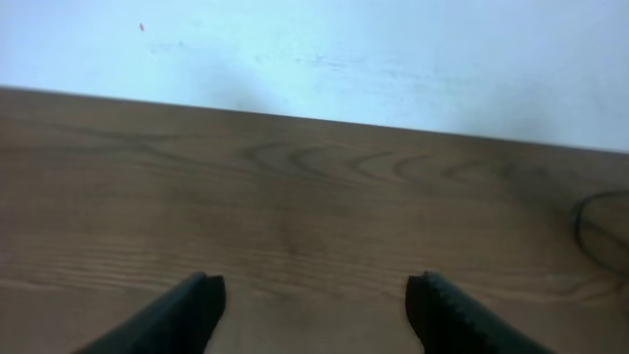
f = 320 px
If I'm looking through this camera, how far away is the spot at pixel x=251, y=62? A rough figure will do.
Maybe 545 mm.

Roughly how far is the spot at pixel x=252, y=220 from the spot at pixel x=426, y=162 in the actual scene? A rough figure will do.
The distance is about 366 mm.

How far does the spot at pixel x=251, y=62 sit from the spot at pixel x=584, y=134? A rough figure will do.
It's about 730 mm.

